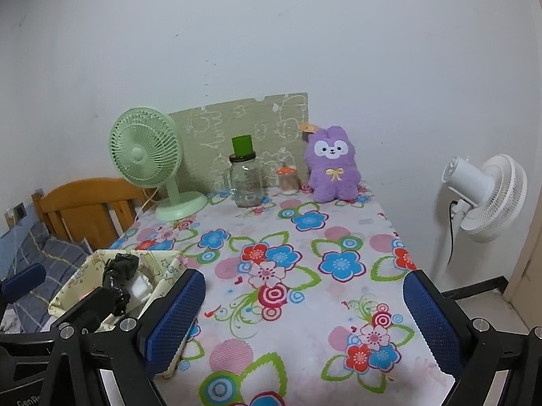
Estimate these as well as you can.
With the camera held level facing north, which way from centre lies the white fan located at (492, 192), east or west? east
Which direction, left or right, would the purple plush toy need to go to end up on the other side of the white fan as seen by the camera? right
